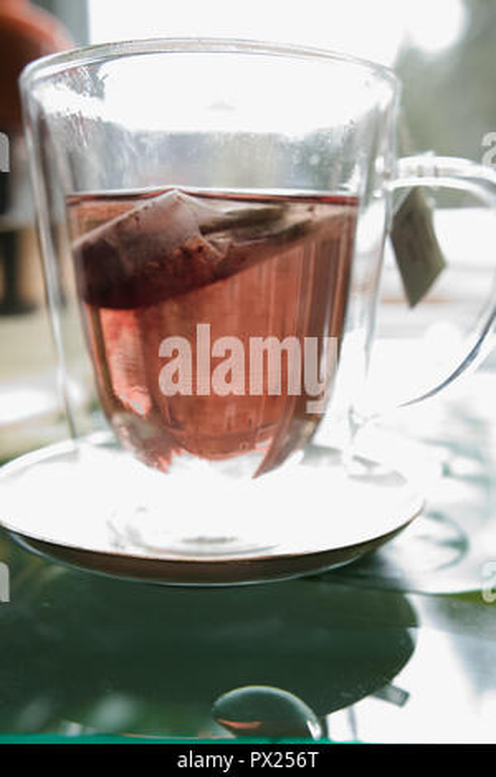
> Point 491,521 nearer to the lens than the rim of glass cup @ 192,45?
Nope.
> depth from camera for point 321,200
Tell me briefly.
Depth: 26.8 centimeters.
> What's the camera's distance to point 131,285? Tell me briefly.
26.6 centimeters, roughly.
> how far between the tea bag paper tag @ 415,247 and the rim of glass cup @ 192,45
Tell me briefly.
approx 8.1 centimeters
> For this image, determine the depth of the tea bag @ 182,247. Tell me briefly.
About 25.9 centimeters.
